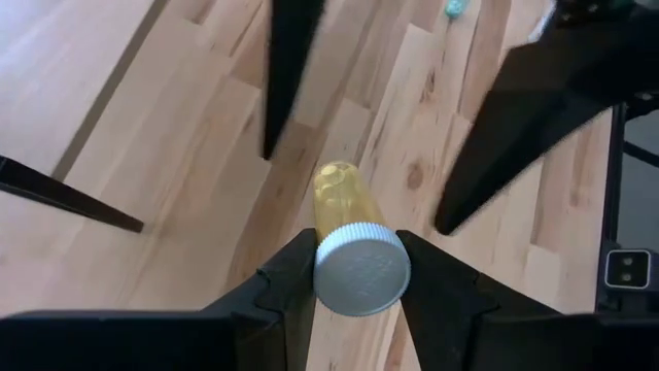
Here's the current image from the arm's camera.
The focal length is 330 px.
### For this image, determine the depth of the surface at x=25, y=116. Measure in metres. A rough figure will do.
Approximately 0.31 m.

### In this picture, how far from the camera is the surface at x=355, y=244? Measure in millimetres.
83 mm, roughly.

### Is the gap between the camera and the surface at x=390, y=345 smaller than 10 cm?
nope

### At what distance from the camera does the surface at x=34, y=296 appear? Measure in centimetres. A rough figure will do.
Looks like 28 cm.

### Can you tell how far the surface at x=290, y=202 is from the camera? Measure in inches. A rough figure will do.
Around 14 in.

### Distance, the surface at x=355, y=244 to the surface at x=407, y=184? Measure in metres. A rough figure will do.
Roughly 0.30 m in a straight line.

